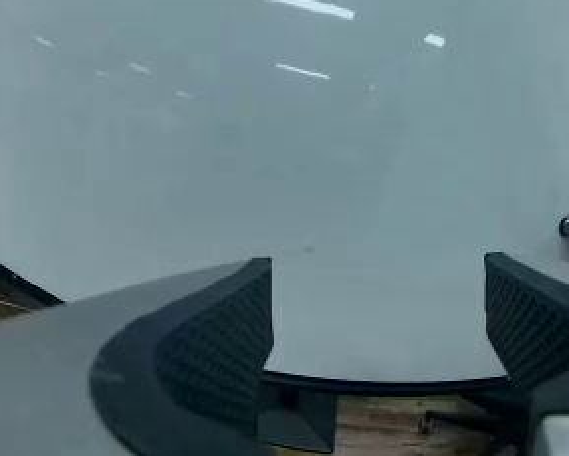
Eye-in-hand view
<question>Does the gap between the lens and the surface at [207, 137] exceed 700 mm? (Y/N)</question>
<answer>N</answer>
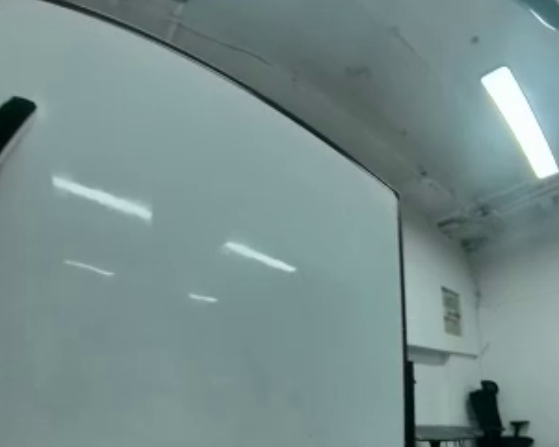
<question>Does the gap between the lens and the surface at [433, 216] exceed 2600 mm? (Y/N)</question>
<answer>Y</answer>
